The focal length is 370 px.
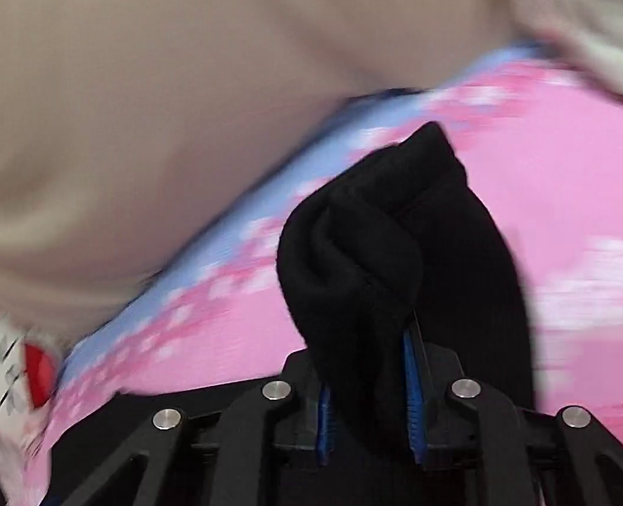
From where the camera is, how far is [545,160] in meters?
0.242

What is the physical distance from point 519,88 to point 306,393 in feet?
1.223

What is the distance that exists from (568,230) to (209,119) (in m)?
0.427

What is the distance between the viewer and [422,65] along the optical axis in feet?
1.297

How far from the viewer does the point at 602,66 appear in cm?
21.0

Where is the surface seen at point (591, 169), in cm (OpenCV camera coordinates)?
(20.4, -6.0, 20.7)

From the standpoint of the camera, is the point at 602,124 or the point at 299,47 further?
the point at 299,47

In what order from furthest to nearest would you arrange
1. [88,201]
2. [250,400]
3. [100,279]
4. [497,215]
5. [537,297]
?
1. [100,279]
2. [88,201]
3. [497,215]
4. [537,297]
5. [250,400]

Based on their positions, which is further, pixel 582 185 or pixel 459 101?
pixel 459 101

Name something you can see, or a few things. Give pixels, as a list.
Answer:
- black pants [374, 255]

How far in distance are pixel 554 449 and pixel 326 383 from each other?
0.058 meters

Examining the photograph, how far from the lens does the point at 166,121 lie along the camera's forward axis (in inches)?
16.86

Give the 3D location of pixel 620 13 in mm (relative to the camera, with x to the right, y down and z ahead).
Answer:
(250, -203, 171)

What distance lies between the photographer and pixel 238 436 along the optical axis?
0.067 meters

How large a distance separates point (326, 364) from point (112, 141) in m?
0.454

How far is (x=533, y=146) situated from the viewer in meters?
0.258

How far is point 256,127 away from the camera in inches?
18.72

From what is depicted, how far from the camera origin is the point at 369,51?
393 millimetres
